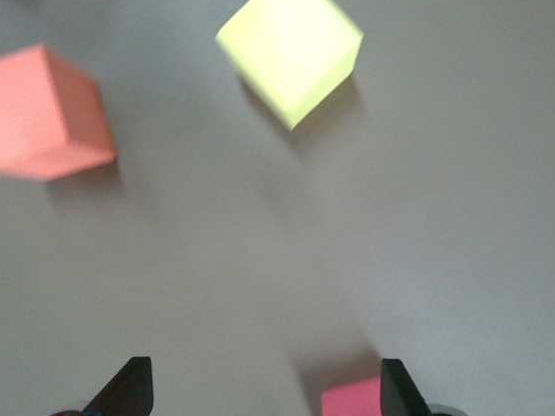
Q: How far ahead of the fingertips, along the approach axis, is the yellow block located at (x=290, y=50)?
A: 0.076 meters
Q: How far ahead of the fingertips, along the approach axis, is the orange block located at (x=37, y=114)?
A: 0.084 meters
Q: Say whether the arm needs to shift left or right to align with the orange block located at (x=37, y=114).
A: left
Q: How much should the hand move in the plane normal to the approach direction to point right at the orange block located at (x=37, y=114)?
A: 0.146 meters left, 0.129 meters up
